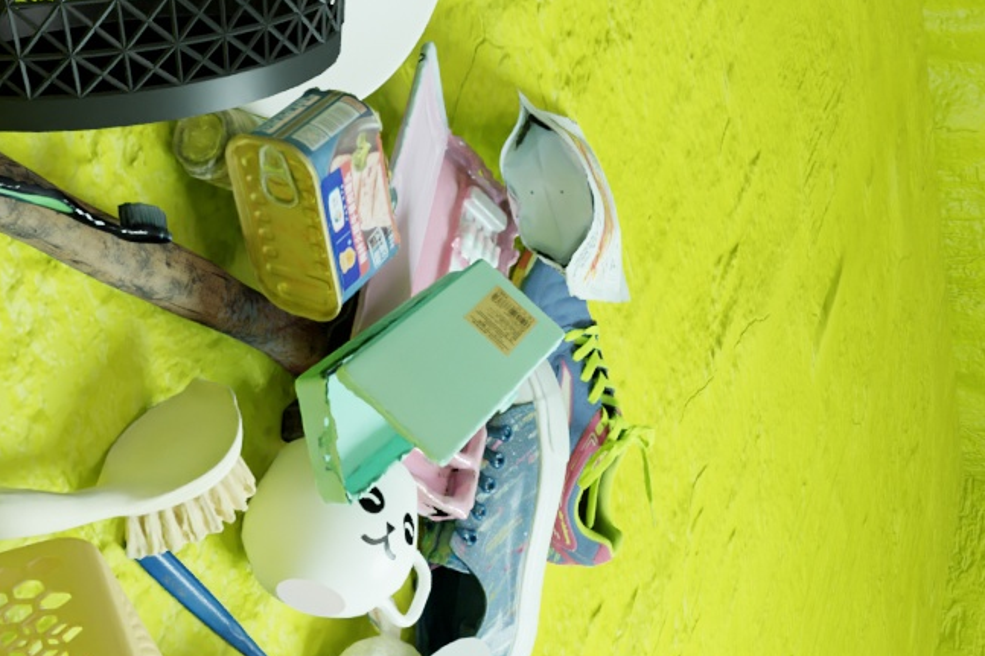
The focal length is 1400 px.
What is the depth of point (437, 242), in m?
0.79
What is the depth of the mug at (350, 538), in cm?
73.2
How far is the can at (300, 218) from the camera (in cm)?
67.1
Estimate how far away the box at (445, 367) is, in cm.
70.9
